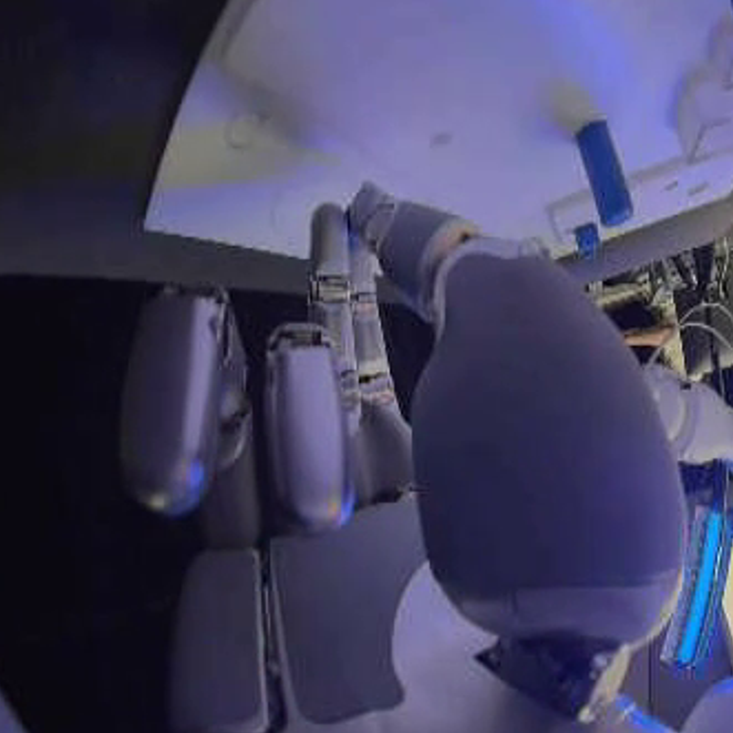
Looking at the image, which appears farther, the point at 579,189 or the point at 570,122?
the point at 579,189

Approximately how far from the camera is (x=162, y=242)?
158 mm

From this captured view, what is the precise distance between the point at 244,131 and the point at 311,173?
39 mm

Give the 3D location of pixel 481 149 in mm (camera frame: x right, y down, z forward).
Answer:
(48, -75, 108)

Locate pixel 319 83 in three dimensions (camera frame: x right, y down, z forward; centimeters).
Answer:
(-1.6, -6.5, 7.1)

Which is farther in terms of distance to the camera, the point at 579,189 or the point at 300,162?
the point at 579,189

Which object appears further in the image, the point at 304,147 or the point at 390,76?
the point at 304,147

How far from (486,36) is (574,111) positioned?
0.057 meters

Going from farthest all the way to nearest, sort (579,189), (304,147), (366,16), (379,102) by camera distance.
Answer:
1. (579,189)
2. (304,147)
3. (379,102)
4. (366,16)

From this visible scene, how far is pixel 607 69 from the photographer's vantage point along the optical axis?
0.060m

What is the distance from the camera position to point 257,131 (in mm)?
100

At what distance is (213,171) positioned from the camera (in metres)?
0.116

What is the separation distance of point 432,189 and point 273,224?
0.314 feet

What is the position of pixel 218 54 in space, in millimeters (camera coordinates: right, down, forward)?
(-50, -73, 67)

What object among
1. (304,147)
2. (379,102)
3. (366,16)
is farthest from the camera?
(304,147)

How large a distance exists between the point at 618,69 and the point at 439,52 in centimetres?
7.2

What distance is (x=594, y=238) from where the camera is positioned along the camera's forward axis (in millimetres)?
201

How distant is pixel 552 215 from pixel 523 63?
161 millimetres

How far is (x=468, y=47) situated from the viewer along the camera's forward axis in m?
0.061

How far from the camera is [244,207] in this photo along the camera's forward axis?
147 mm

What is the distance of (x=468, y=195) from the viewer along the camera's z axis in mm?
152

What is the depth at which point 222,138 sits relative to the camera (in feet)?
0.326
